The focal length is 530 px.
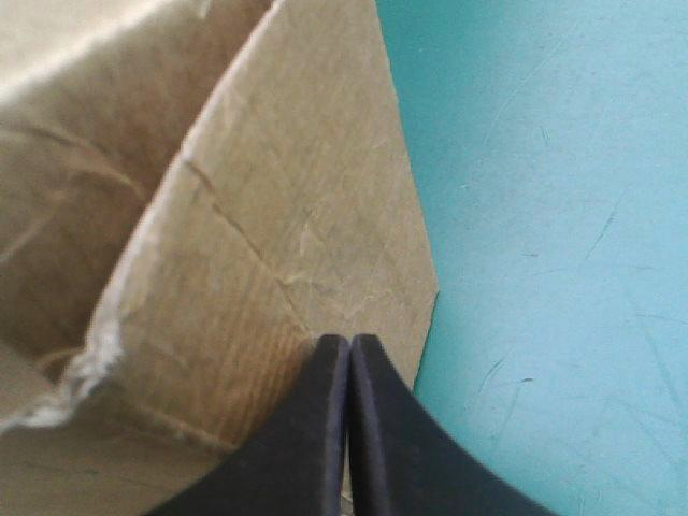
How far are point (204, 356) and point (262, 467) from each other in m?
0.025

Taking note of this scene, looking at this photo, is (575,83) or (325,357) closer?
(325,357)

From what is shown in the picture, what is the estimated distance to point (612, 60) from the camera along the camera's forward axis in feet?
0.906

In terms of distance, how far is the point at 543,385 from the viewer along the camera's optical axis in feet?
0.724

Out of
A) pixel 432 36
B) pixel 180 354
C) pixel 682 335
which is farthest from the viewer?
pixel 432 36

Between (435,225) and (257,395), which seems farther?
(435,225)

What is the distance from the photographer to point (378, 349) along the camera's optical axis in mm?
109

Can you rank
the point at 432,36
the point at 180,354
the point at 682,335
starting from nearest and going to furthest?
1. the point at 180,354
2. the point at 682,335
3. the point at 432,36

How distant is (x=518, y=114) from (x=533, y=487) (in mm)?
176

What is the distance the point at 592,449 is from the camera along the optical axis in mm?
206

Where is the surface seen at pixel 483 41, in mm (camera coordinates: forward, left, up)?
(304, -80, 109)

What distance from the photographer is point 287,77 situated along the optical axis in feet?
0.317

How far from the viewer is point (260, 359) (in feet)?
0.344

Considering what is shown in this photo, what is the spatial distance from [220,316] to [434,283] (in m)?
0.159

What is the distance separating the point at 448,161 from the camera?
10.95 inches

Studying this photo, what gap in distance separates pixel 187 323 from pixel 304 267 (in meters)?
0.037

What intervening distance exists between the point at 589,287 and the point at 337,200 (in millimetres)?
156

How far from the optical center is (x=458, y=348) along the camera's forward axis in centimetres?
23.7

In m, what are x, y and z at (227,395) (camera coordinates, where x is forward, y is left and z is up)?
(0.096, 0.021, -0.029)

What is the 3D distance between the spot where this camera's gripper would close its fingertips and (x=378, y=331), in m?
0.050

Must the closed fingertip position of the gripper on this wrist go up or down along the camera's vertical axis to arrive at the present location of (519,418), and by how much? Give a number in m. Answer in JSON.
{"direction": "down", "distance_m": 0.043}

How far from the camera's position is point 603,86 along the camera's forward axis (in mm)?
271

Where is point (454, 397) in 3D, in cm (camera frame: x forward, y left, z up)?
(22.8, -4.8, -7.0)

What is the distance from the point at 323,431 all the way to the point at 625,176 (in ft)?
0.732

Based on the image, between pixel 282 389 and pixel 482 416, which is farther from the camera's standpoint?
pixel 482 416

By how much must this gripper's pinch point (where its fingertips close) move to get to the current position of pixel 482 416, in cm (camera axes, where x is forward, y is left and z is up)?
(9.9, -5.6, -4.4)

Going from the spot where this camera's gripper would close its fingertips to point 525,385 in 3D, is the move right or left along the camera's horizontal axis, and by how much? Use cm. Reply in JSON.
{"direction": "right", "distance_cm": 7.5}
